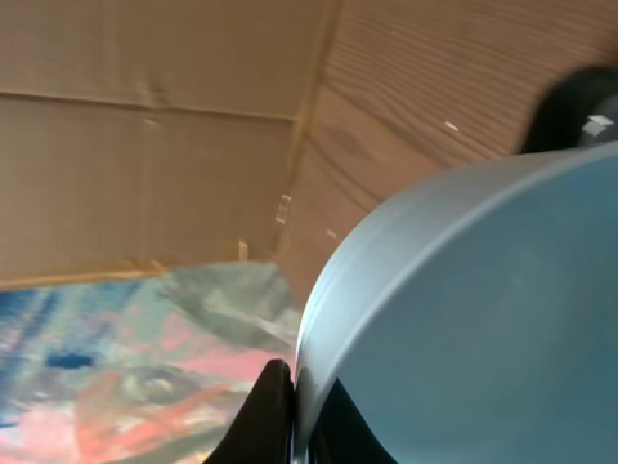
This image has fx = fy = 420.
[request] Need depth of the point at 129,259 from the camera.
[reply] 20.2in
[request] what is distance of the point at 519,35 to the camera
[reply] 10.7in
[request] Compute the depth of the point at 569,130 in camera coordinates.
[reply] 9.2in
